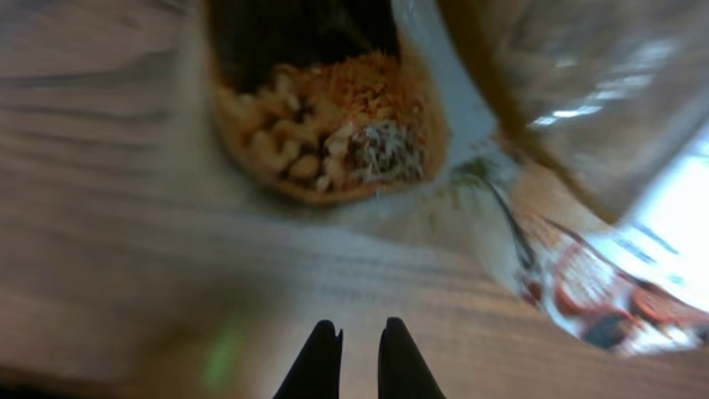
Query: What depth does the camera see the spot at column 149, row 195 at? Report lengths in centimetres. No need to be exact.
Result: 12 cm
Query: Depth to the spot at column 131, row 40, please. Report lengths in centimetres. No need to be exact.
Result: 9 cm
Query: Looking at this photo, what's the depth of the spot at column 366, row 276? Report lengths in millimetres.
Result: 130 mm
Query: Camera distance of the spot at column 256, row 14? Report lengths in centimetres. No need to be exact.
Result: 8 cm
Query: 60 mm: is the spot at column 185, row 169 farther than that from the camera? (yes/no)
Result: Yes
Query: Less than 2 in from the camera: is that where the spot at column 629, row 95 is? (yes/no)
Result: No
